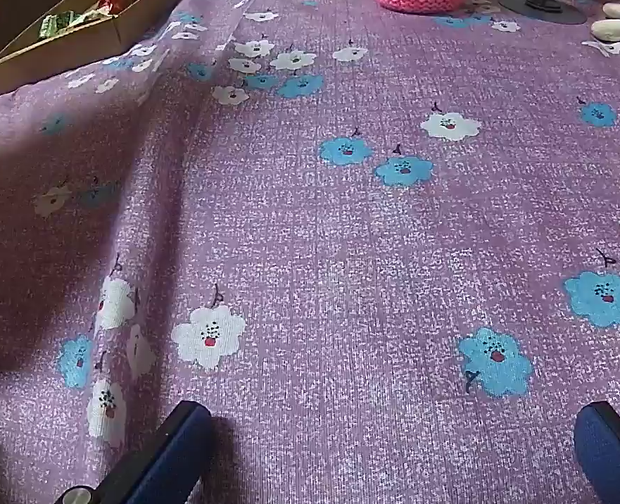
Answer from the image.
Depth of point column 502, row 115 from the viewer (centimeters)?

18.8 cm.

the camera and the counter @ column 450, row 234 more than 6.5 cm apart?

Yes.

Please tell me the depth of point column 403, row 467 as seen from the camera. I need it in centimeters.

9.7 cm.

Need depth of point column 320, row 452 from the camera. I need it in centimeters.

10.4 cm.

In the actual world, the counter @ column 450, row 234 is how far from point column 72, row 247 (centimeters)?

15.7 cm.

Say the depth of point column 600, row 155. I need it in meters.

0.161 m.

